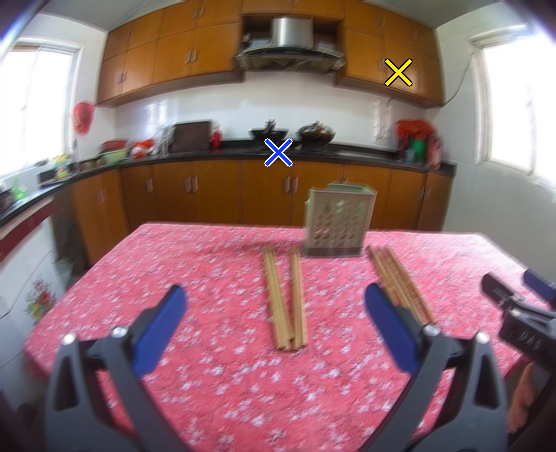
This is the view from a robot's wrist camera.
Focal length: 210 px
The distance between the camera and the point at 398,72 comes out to 1.3 m.
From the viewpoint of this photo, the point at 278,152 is 1.6 m away.
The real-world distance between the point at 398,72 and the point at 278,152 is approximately 1.4 m.
